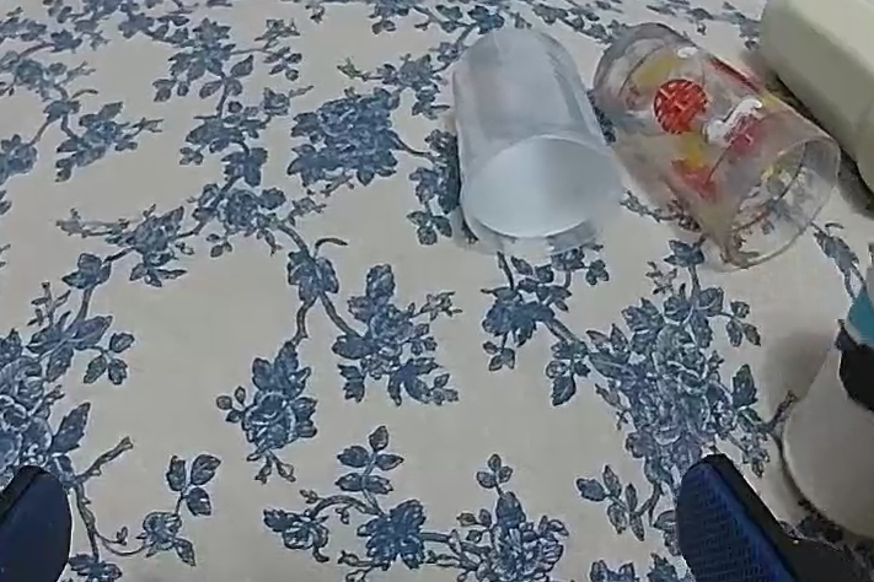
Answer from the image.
The real width of the frosted plastic cup near (537, 166) is roughly 2.1 inches.
The longest side of the frosted plastic cup near (537, 166) is approximately 3.6 inches.
In camera coordinates, the frosted plastic cup near (537, 166) has a depth of 10.5 inches.
